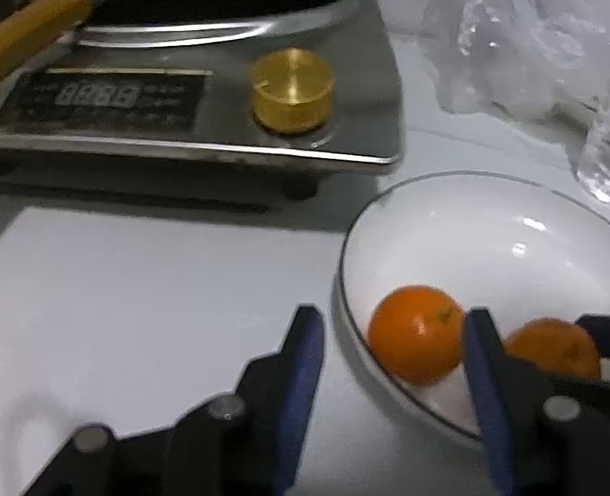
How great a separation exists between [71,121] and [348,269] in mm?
161

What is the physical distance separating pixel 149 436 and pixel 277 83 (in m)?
0.16

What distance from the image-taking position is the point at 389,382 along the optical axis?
0.16 metres

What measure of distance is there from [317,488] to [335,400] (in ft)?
0.13

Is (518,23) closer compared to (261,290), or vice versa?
(261,290)

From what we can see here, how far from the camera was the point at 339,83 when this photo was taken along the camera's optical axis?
23.7 cm

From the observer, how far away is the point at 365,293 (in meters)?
0.20

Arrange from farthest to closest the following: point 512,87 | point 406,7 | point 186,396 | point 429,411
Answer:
point 406,7 → point 512,87 → point 186,396 → point 429,411

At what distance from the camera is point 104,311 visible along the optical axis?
212 mm

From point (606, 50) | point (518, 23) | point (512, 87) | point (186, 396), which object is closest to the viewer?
point (186, 396)

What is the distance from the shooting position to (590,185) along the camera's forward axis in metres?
0.31

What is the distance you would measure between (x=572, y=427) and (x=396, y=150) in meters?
0.17

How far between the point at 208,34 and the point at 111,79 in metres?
0.07

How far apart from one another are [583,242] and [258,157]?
0.19 meters

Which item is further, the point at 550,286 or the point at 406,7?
the point at 406,7

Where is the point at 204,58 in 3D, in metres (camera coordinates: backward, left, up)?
(-0.247, 0.061, 0.107)

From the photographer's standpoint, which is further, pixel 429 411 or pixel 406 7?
pixel 406 7

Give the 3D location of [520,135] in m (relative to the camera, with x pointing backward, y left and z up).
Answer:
(-0.374, -0.193, 0.100)

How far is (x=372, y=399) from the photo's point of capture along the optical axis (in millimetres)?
187

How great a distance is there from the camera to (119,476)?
0.232 ft

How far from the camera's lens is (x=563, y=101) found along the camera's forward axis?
351mm

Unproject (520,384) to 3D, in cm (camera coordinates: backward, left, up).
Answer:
(-8.3, -4.2, -2.9)

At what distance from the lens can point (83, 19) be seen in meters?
0.24
